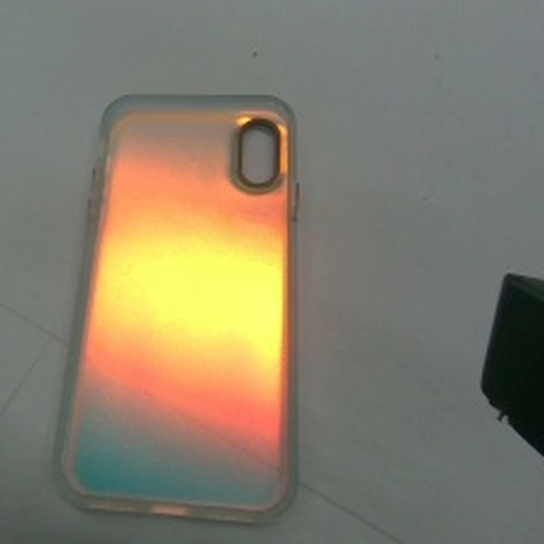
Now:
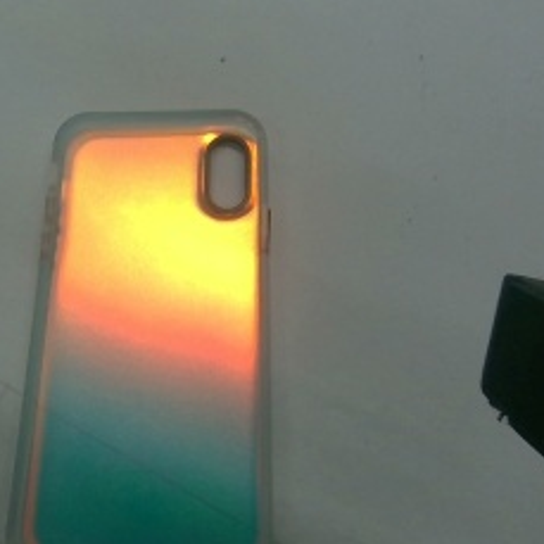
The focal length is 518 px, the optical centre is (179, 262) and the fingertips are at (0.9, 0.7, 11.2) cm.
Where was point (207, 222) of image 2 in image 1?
[240, 195]
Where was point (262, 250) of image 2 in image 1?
[291, 219]
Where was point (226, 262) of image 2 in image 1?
[258, 230]
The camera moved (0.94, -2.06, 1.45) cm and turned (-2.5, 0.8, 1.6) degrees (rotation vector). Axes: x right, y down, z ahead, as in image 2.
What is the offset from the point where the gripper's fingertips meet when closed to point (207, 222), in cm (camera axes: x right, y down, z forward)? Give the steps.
Match in image 1: (240, 195)
Lens distortion: small
Corrected for the turn = (240, 195) rotated by (2.5, -0.8, -1.6) degrees = (231, 170)
Parallax in y = 170 - 222 = -52 px
Pixels from centre = 170 - 262 = -92 px
Depth = (focal length · move down - pixels from centre · move ahead) / parallax = (518 · (-2.06) - (-92) · 1.45) / (-52) = (-1067.08 - (-133.4)) / (-52) = -933.68 / (-52) = 18.0 cm
Right of the camera = (x - centre x) · depth / focal length = (207 - 179) · 18.0 / 518 = 1.0 cm
Down from the camera = (y - centre y) · depth / focal length = (222 - 262) · 18.0 / 518 = -1.4 cm
From the fingertips = (right, down, depth) - fingertips = (1.0, -1.4, 18.0) - (0.9, 0.7, 11.2) = (0.1, -2.1, 6.8) cm
If I closed now, would that point be between the fingertips? no
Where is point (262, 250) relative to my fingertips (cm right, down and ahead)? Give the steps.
Match in image 1: (291, 219)
Lens distortion: small
Corrected for the turn = (291, 219) rotated by (2.5, -0.8, -1.6) degrees = (282, 193)
Parallax in y = 193 - 250 = -57 px
Pixels from centre = 193 - 262 = -69 px
Depth = (focal length · move down - pixels from centre · move ahead) / parallax = (518 · (-2.06) - (-69) · 1.45) / (-57) = (-1067.08 - (-100.05)) / (-57) = -967.03 / (-57) = 17.0 cm
Right of the camera = (x - centre x) · depth / focal length = (262 - 179) · 17.0 / 518 = 2.7 cm
Down from the camera = (y - centre y) · depth / focal length = (250 - 262) · 17.0 / 518 = -0.4 cm
From the fingertips = (right, down, depth) - fingertips = (2.7, -0.4, 17.0) - (0.9, 0.7, 11.2) = (1.8, -1.1, 5.8) cm
If I closed now, would that point be between the fingertips? no
